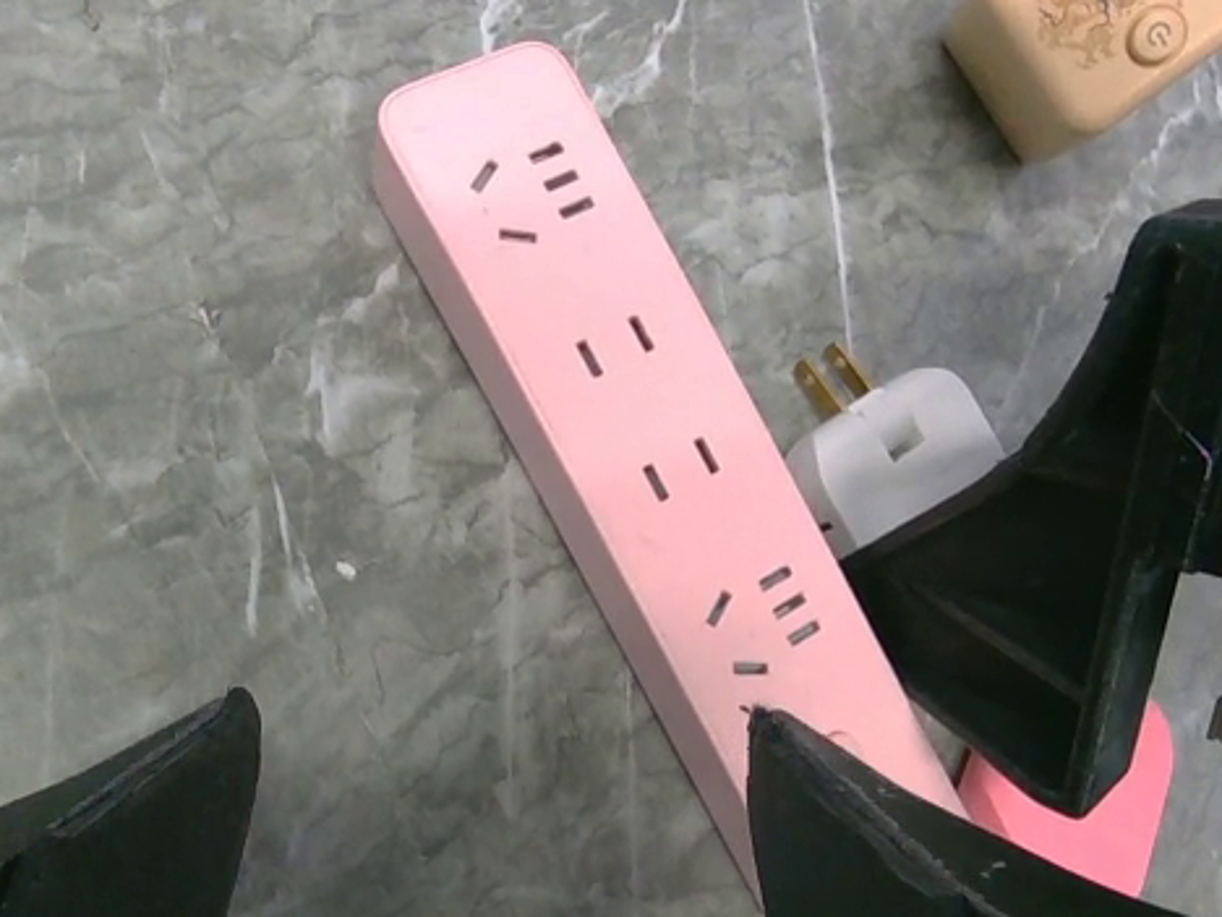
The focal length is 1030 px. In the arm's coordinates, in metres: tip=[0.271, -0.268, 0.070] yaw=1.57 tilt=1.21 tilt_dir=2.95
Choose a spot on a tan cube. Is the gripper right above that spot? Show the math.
Tan cube: at (1100, 50)
Going straight down, the gripper lands at: (377, 768)
Offset right in the image ~ 0.171 m
Offset up in the image ~ 0.198 m
Image right, in the arm's axes = (cos(yaw), sin(yaw)) = (cos(1.57), sin(1.57)) = (0.001, 1.000)
Image up, in the arm's axes = (-sin(yaw), cos(yaw)) = (-1.000, 0.001)
Move = offset right * image right + offset up * image up = 0.171 * (0.001, 1.000) + 0.198 * (-1.000, 0.001) = (-0.198, 0.171) m
Goal = tip + move = (0.271, -0.268) + (-0.198, 0.171) = (0.073, -0.097) m
Distance to move = sqrt((-0.198)**2 + 0.171**2) = 0.262 m
Lined up (within 0.02 m)? 0.262 >= 0.02, so no
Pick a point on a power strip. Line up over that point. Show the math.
Power strip: at (648, 442)
Going straight down, the gripper lands at: (377, 768)
Offset right in the image ~ 0.043 m
Offset up in the image ~ 0.065 m
Image right, in the arm's axes = (cos(yaw), sin(yaw)) = (cos(1.57), sin(1.57)) = (0.001, 1.000)
Image up, in the arm's axes = (-sin(yaw), cos(yaw)) = (-1.000, 0.001)
Move = offset right * image right + offset up * image up = 0.043 * (0.001, 1.000) + 0.065 * (-1.000, 0.001) = (-0.065, 0.043) m
Goal = tip + move = (0.271, -0.268) + (-0.065, 0.043) = (0.206, -0.225) m
Distance to move = sqrt((-0.065)**2 + 0.043**2) = 0.078 m
Already lined up (within 0.02 m)? 0.078 >= 0.02, so no
